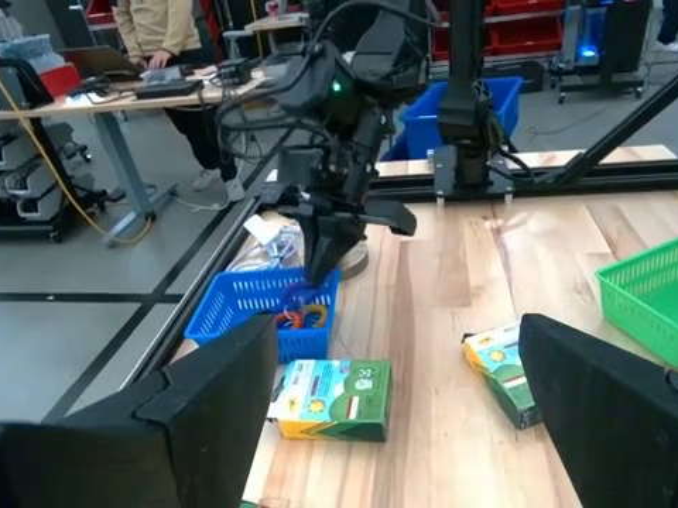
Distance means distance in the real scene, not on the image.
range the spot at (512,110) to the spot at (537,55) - 202 centimeters.
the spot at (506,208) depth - 70 centimeters.
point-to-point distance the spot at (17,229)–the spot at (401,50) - 291 centimeters.
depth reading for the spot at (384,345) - 50 centimeters.
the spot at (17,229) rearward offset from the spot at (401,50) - 220 centimeters.
